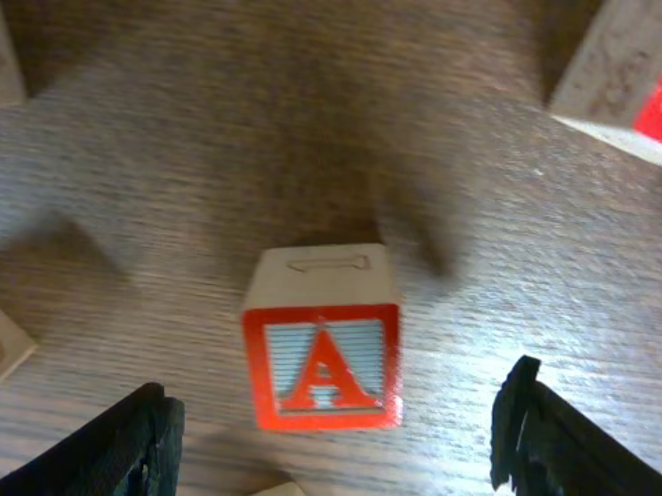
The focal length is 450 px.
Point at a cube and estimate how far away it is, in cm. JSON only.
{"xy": [320, 314], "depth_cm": 8.4}
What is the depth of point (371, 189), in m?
0.106
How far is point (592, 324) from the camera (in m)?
0.117
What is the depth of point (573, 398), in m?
0.127
